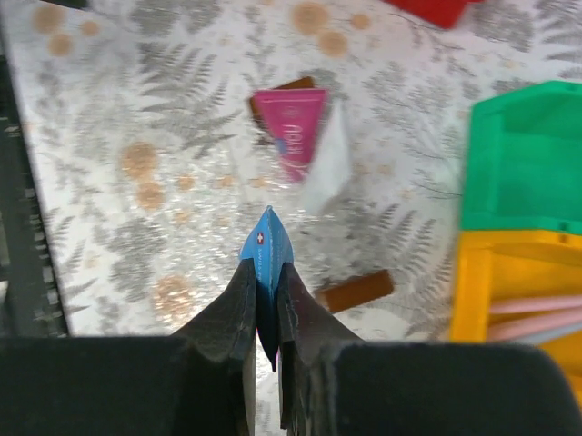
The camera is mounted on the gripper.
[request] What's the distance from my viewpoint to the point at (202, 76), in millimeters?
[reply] Looks like 419 millimeters.
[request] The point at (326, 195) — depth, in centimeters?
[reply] The camera is 26.3 centimeters from the point at (326, 195).
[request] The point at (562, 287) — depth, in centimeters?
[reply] 36.3 centimeters.
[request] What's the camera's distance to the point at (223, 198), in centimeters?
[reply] 39.5 centimeters or so.
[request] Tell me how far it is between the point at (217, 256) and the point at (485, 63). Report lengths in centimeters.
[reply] Straight line: 33.3 centimeters.
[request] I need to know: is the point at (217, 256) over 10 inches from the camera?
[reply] yes
